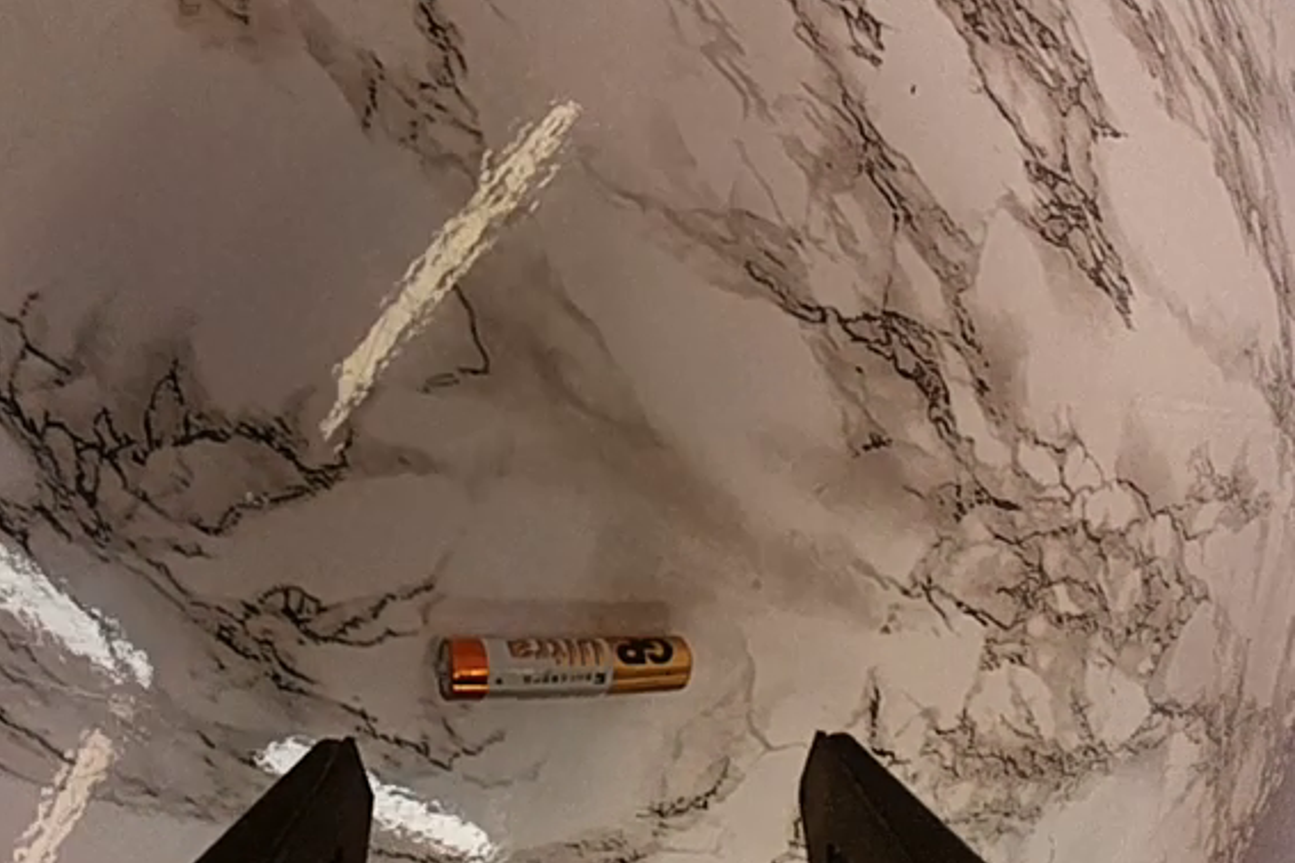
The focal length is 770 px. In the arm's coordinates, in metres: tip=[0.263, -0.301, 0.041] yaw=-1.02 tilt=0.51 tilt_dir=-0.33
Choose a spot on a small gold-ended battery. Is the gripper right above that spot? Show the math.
Small gold-ended battery: pixel (479, 667)
Where the gripper would land: (522, 700)
Gap right in the picture ~ -0.006 m
Gap up in the picture ~ 0.007 m
Picture right, in the arm's axes = (cos(yaw), sin(yaw)) = (cos(-1.02), sin(-1.02)) = (0.523, -0.852)
Picture up, in the arm's axes = (-sin(yaw), cos(yaw)) = (0.852, 0.523)
Move = gap right * picture right + gap up * picture up = -0.006 * (0.523, -0.852) + 0.007 * (0.852, 0.523) = (0.003, 0.009) m
New position = tip + move = (0.263, -0.301) + (0.003, 0.009) = (0.266, -0.292) m
Length of the move = sqrt(0.003**2 + 0.009**2) = 0.009 m
Lined up (within 0.02 m)? 0.009 < 0.02, so yes
